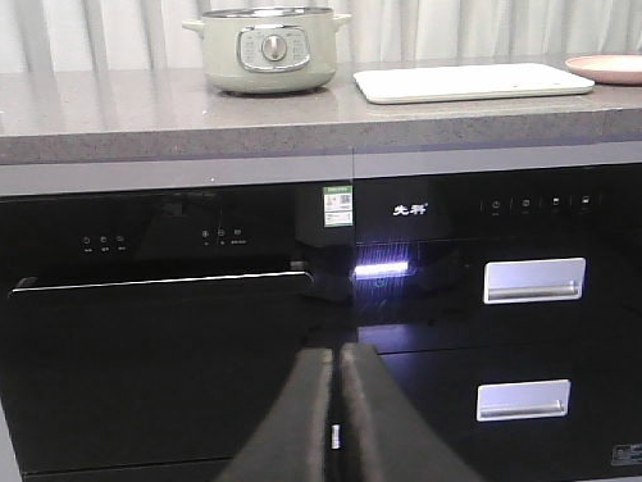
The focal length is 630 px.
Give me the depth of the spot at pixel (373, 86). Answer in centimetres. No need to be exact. 110 cm
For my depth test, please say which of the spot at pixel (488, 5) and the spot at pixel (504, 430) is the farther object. the spot at pixel (488, 5)
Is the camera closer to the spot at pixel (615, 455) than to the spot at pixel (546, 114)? no
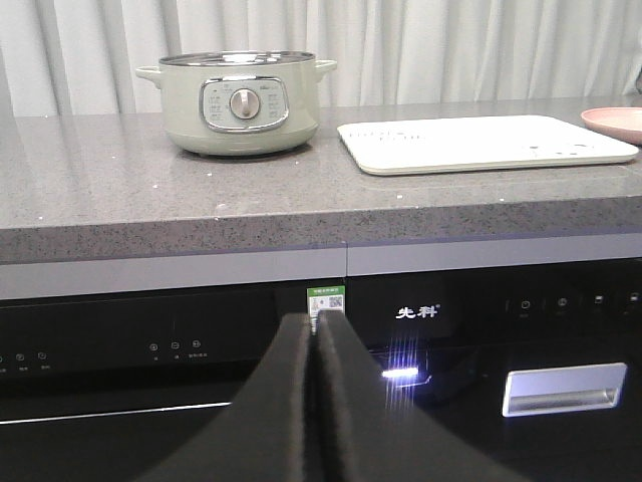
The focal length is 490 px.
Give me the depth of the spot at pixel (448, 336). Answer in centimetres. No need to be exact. 63 cm
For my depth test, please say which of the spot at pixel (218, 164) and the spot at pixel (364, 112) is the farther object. the spot at pixel (364, 112)
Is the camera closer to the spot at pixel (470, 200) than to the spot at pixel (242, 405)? no
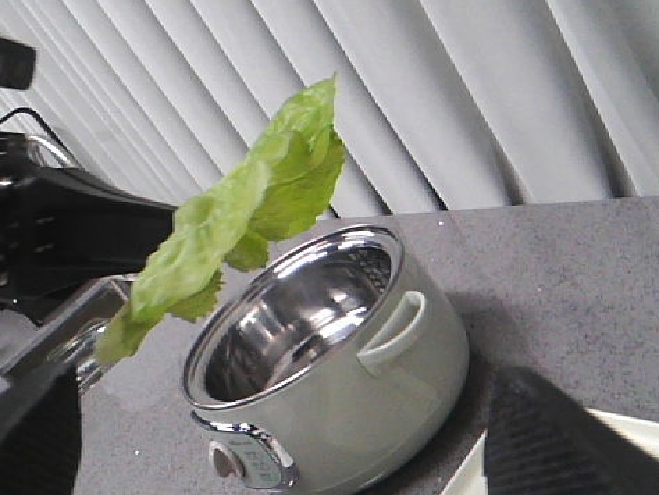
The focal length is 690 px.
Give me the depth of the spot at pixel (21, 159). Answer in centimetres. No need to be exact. 30 cm
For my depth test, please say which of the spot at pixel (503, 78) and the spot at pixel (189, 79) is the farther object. the spot at pixel (189, 79)
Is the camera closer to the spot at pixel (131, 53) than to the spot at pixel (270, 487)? no
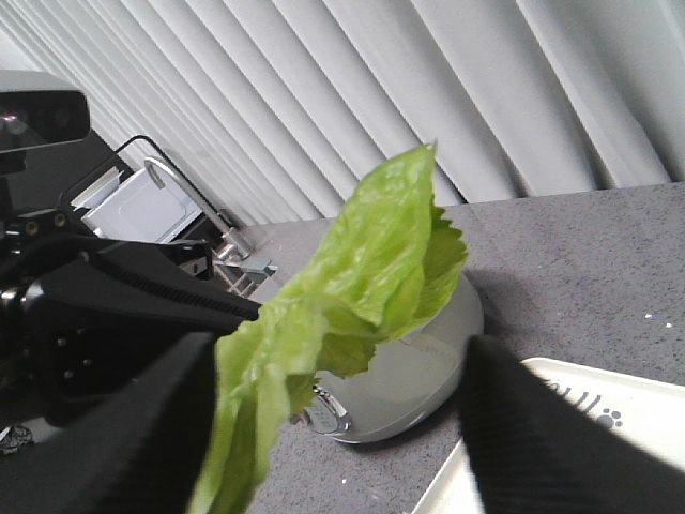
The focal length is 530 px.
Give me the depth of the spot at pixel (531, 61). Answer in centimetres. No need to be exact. 65 cm
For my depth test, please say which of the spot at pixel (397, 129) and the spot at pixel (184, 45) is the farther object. the spot at pixel (184, 45)
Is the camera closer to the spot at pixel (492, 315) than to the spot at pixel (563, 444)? no
